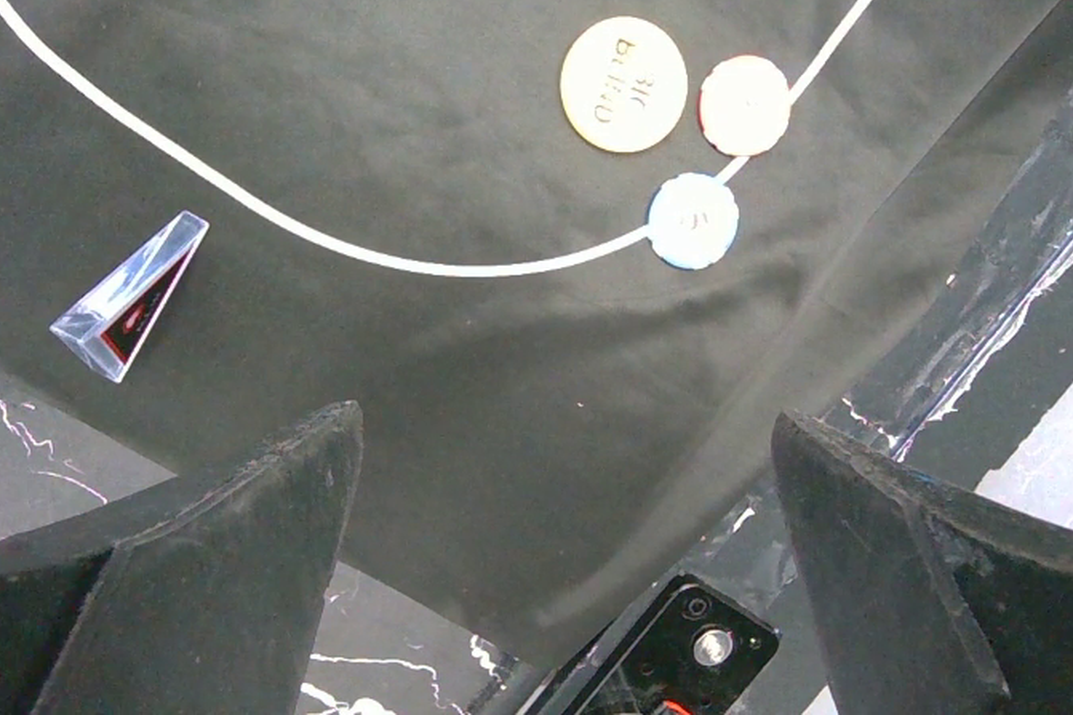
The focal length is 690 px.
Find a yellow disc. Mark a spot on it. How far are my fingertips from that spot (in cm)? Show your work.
Where the fingertips would meet: at (563, 420), depth: about 14.9 cm
Yellow disc: at (622, 83), depth: about 27.2 cm
Forward = object depth - fingertip depth = 27.2 - 14.9 = 12.3 cm
Right of the fingertips: about 2.1 cm
Down from the fingertips: about -11.8 cm
Distance = sqrt(forward^2 + right^2 + down^2) = sqrt(12.3^2 + 2.1^2 + (-11.8)^2) = 17.2 cm
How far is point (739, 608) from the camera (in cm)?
34.8
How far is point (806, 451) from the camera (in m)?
0.13
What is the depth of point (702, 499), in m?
0.33
